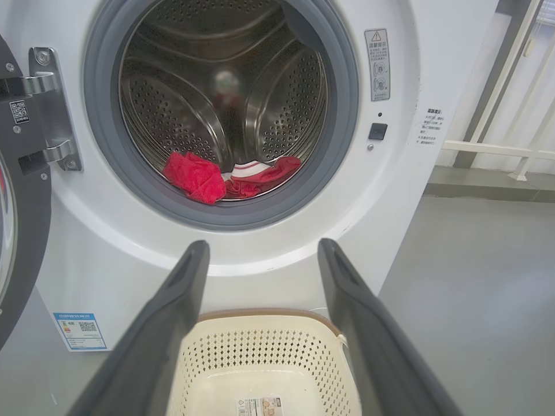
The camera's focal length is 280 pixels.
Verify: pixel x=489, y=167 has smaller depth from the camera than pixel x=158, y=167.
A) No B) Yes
A)
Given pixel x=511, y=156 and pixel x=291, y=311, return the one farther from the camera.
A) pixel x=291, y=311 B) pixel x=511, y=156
B)
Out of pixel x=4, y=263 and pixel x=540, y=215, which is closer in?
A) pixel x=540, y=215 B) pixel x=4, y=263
B)
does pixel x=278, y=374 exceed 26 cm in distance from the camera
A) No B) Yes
B)
